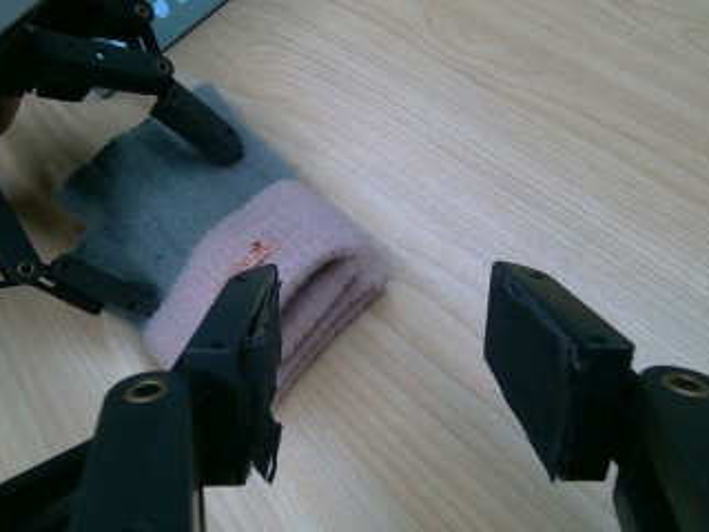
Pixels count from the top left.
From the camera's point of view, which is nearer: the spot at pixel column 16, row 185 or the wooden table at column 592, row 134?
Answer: The wooden table at column 592, row 134.
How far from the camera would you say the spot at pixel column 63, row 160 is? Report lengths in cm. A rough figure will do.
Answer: 26 cm.
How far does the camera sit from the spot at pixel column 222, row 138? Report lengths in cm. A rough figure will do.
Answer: 21 cm.
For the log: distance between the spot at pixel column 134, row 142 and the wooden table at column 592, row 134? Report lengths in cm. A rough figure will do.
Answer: 21 cm.
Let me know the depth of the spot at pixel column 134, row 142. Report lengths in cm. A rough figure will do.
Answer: 23 cm.
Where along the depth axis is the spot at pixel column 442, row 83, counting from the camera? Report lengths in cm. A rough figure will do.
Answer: 24 cm.
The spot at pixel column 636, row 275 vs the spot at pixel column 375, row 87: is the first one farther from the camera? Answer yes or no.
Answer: No.
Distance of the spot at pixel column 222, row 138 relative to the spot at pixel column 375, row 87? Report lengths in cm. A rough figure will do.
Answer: 8 cm.
